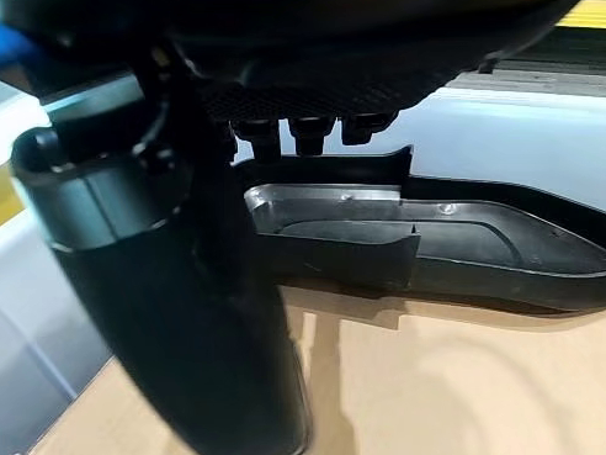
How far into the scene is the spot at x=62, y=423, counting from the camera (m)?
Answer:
0.163 meters
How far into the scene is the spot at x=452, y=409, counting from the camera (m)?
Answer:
0.161 meters
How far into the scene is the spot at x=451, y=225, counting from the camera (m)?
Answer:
0.261 meters
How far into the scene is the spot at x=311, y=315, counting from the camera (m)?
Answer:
0.203 meters
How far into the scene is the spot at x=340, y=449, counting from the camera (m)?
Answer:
0.150 meters
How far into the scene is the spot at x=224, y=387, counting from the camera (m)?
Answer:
0.068 meters
